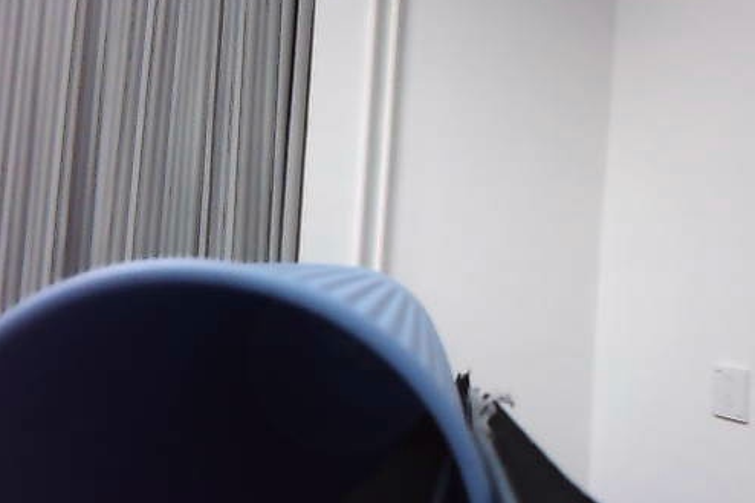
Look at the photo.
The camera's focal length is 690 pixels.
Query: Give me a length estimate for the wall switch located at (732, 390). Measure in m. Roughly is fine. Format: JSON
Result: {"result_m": 0.1}
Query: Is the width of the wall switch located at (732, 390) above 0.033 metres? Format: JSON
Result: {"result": true}
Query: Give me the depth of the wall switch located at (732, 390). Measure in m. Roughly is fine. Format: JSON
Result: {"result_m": 1.3}
